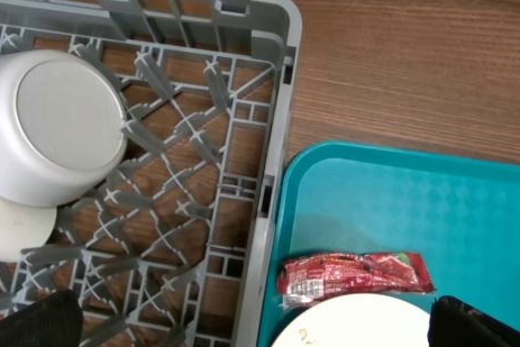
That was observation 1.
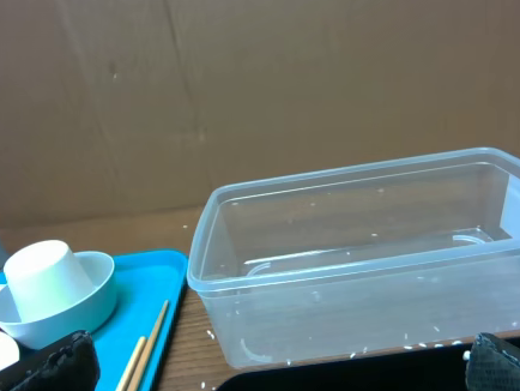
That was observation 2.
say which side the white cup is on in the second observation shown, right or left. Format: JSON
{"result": "left"}
